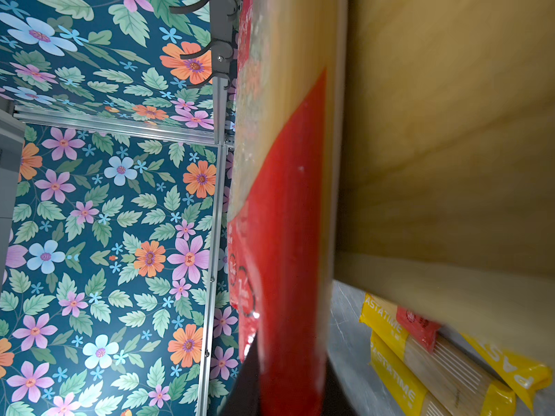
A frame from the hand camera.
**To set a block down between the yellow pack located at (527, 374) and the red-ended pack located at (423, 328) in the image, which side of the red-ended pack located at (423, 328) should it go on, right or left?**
right

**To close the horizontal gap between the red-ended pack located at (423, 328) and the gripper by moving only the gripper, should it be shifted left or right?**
right

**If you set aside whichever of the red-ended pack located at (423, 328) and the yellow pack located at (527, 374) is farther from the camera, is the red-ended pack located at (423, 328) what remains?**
no

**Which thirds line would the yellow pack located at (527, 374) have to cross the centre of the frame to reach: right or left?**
left

